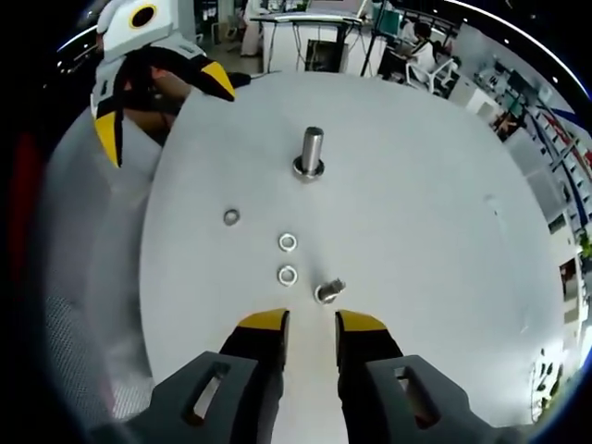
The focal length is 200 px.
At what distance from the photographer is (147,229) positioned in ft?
0.60

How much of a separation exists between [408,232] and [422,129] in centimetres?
27.4

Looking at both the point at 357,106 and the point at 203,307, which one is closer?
the point at 203,307

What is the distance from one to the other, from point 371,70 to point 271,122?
2019mm

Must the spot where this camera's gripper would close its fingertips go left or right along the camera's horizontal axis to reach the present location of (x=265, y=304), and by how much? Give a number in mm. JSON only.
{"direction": "left", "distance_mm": 39}

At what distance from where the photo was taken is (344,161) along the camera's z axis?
24.9 cm

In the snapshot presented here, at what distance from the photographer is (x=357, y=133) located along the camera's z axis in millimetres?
282

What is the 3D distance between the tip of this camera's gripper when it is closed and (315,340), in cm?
5.0

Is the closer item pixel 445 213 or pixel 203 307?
pixel 203 307

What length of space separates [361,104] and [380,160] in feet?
0.55

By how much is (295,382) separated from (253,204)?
18.5 cm

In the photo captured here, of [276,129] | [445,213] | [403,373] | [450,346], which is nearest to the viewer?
[403,373]

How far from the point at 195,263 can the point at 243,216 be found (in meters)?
0.07

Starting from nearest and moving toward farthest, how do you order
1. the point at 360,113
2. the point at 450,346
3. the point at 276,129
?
the point at 450,346 → the point at 276,129 → the point at 360,113

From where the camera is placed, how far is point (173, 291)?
0.518ft

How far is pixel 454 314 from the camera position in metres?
0.17

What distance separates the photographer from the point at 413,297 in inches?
6.96

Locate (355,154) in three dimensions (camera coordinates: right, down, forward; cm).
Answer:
(7.2, -10.2, 25.8)

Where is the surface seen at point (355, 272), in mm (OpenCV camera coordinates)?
(50, 46, 185)

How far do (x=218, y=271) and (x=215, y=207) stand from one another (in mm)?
73

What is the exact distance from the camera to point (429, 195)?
241 millimetres

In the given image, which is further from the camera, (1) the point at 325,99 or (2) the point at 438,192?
(1) the point at 325,99

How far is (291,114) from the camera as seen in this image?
29.1 centimetres

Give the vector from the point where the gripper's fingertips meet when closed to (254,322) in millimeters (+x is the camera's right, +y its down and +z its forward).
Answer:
(-29, -14, -39)

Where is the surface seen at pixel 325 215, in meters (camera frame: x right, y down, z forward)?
(0.022, -0.012, 0.210)

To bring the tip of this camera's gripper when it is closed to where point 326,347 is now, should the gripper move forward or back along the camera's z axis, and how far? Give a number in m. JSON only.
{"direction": "forward", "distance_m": 0.026}

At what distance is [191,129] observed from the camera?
263mm
